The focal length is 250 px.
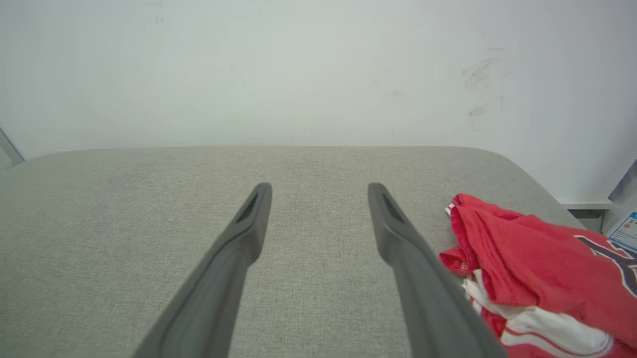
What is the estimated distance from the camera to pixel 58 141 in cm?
75.6

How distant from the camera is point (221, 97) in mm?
630

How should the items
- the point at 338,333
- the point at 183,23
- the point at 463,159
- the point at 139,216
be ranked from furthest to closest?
1. the point at 183,23
2. the point at 463,159
3. the point at 139,216
4. the point at 338,333

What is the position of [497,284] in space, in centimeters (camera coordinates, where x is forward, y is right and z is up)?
(19.7, 15.0, -9.0)

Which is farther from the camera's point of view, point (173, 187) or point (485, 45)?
point (485, 45)

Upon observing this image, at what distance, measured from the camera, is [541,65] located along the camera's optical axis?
0.525 meters

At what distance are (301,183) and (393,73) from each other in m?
0.375

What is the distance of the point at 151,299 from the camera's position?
0.233 meters

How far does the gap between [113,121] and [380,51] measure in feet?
2.505

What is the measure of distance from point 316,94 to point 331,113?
0.062m

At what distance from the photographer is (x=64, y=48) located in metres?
0.593

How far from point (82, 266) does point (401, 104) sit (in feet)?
2.132

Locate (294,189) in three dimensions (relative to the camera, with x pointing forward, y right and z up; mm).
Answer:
(368, -34, -20)

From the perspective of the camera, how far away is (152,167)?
1.475ft

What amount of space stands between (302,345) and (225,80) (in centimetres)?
59.8

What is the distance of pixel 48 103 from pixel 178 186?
0.689 metres

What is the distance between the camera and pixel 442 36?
1.703 feet

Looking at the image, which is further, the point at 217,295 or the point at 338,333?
the point at 338,333

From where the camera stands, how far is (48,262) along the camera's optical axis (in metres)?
0.268

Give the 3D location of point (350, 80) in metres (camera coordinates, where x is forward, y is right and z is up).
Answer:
(0.585, 0.079, 0.231)

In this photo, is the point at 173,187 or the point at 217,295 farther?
the point at 173,187

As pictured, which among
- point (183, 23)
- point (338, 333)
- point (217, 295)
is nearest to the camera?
point (217, 295)

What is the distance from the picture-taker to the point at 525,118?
591 millimetres
